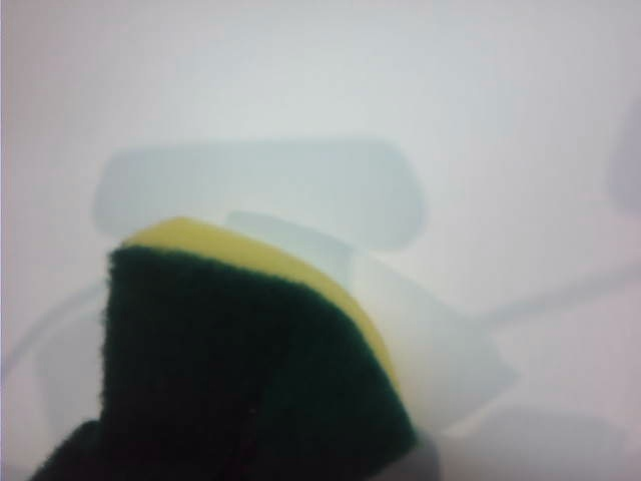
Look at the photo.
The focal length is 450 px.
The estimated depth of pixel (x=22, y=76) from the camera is 13.8 centimeters.
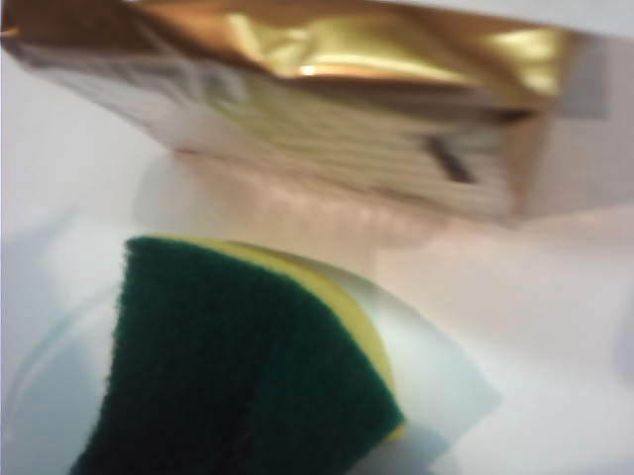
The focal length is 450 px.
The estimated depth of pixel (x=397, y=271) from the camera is 10.0 centimeters.
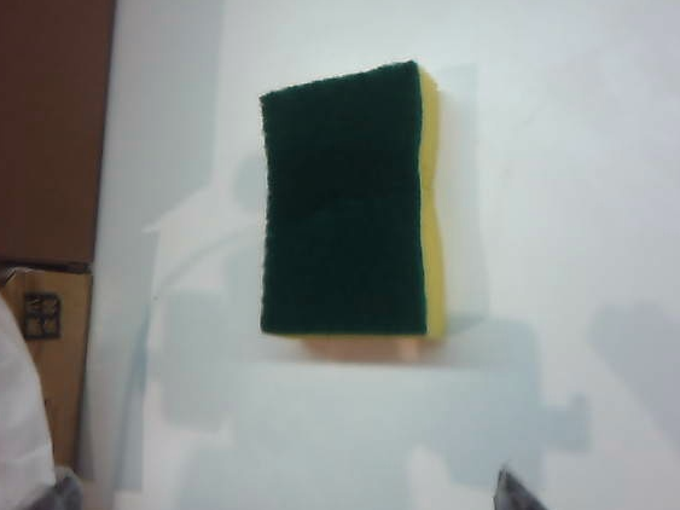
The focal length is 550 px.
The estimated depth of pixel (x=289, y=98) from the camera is 22.9 centimeters.
